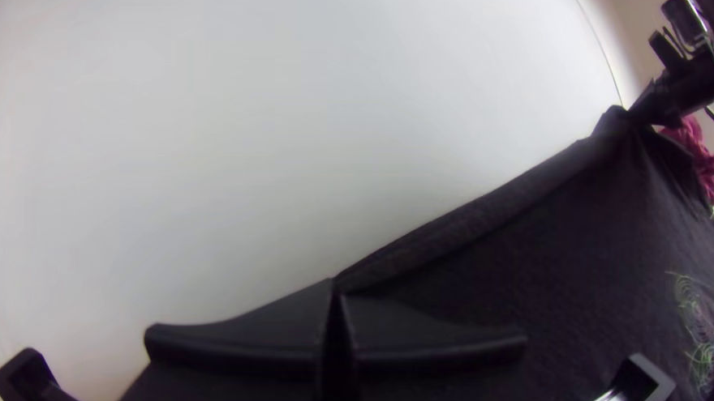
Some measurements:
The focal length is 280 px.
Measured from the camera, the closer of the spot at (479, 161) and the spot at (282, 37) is the spot at (282, 37).
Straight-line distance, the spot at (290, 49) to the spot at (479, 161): 8.5 inches.
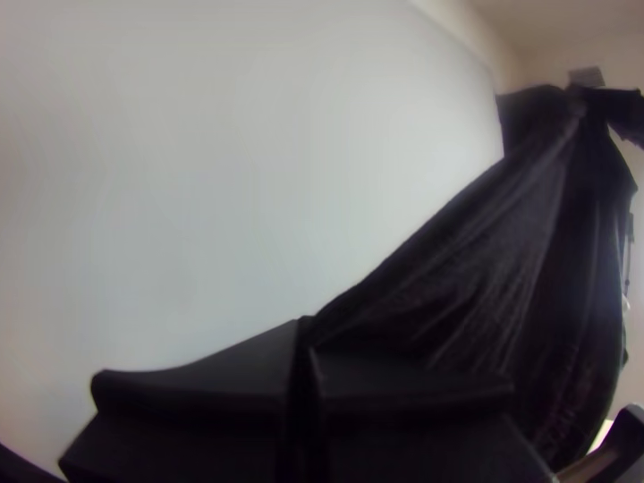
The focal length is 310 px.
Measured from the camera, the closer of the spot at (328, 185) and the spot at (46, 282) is the spot at (46, 282).
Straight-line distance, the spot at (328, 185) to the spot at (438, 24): 30.0 inches.
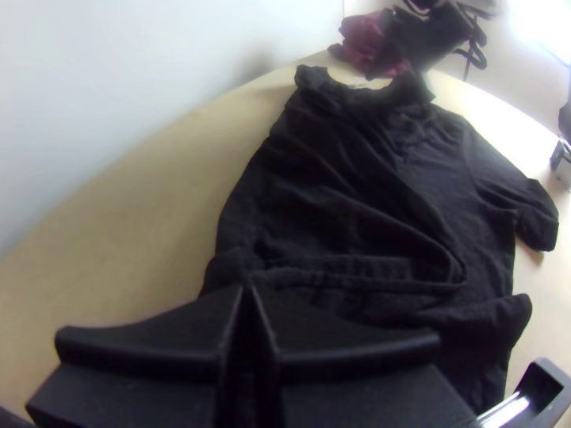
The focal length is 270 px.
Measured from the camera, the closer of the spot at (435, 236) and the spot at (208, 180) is the spot at (435, 236).
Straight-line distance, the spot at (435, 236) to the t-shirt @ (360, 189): 3.6 inches.
